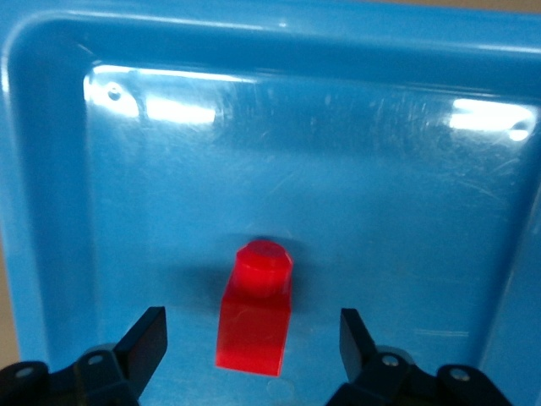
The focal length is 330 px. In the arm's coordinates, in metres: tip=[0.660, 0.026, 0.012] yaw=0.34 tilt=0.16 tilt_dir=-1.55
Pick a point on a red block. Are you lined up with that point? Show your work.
Red block: pixel (253, 322)
Spot straight below the gripper: (252, 330)
Error right in the image ≈ 0.003 m
Error up in the image ≈ 0.017 m
Image right, in the arm's axes = (cos(yaw), sin(yaw)) = (cos(0.34), sin(0.34)) = (0.943, 0.333)
Image up, in the arm's axes = (-sin(yaw), cos(yaw)) = (-0.333, 0.943)
Move = error right * image right + error up * image up = 0.003 * (0.943, 0.333) + 0.017 * (-0.333, 0.943) = (-0.003, 0.017) m
Target = tip + move = (0.660, 0.026) + (-0.003, 0.017) = (0.657, 0.043) m
Distance to move = sqrt((-0.003)^2 + 0.017^2) = 0.017 m
Lined up (within 0.02 m)? 0.017 < 0.02, so yes
